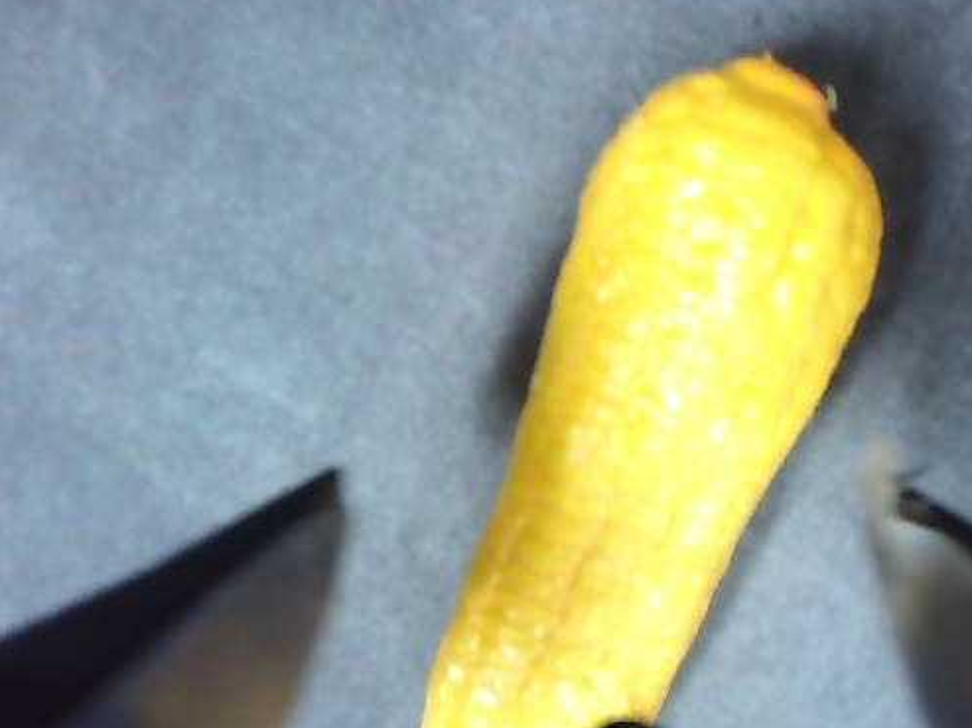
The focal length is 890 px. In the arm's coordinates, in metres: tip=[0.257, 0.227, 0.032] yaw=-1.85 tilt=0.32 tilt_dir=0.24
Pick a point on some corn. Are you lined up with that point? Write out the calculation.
Corn: at (657, 444)
Spot straight below the gripper: (612, 492)
Offset right in the image ≈ 0.008 m
Offset up in the image ≈ 0.013 m
Image right, in the arm's axes = (cos(yaw), sin(yaw)) = (cos(-1.85), sin(-1.85)) = (-0.276, -0.961)
Image up, in the arm's axes = (-sin(yaw), cos(yaw)) = (0.961, -0.276)
Move = offset right * image right + offset up * image up = 0.008 * (-0.276, -0.961) + 0.013 * (0.961, -0.276) = (0.010, -0.011) m
Target = tip + move = (0.257, 0.227) + (0.010, -0.011) = (0.267, 0.216) m
Distance to move = sqrt(0.010^2 + (-0.011)^2) = 0.015 m
Lined up (within 0.02 m)? 0.015 < 0.02, so yes
